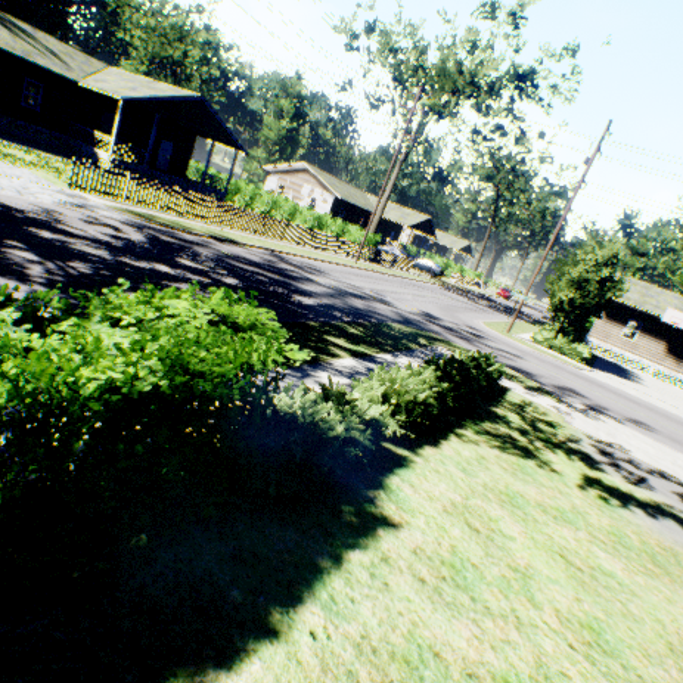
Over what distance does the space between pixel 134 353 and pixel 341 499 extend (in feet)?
10.3

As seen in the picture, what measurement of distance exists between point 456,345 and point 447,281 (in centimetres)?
4563

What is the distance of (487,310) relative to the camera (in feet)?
129

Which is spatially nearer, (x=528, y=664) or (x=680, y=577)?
(x=528, y=664)

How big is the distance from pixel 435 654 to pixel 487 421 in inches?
273

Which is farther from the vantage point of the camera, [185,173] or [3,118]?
[185,173]

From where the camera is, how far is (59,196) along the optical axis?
53.5 ft

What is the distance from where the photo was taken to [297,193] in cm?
5692

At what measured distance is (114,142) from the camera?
2990cm

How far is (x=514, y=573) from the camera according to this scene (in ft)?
16.9

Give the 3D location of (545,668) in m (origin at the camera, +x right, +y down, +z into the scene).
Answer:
(1.77, 2.84, 3.96)

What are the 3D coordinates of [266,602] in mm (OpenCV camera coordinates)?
(-580, 2032, 3591)

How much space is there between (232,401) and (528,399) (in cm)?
1140

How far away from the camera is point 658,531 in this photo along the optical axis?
7.76 m

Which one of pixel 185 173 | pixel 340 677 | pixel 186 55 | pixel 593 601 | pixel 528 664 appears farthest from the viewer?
pixel 186 55

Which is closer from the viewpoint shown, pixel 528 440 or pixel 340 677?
pixel 340 677

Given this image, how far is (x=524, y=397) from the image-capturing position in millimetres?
13165

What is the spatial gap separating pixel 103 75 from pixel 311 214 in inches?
703

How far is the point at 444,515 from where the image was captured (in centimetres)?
578

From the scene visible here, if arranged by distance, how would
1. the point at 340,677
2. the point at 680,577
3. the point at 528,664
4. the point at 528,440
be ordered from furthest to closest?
the point at 528,440
the point at 680,577
the point at 528,664
the point at 340,677

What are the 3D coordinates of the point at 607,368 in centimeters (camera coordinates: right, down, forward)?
(1746, 180, 3073)

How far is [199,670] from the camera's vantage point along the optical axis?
292 centimetres

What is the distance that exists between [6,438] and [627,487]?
34.6 feet
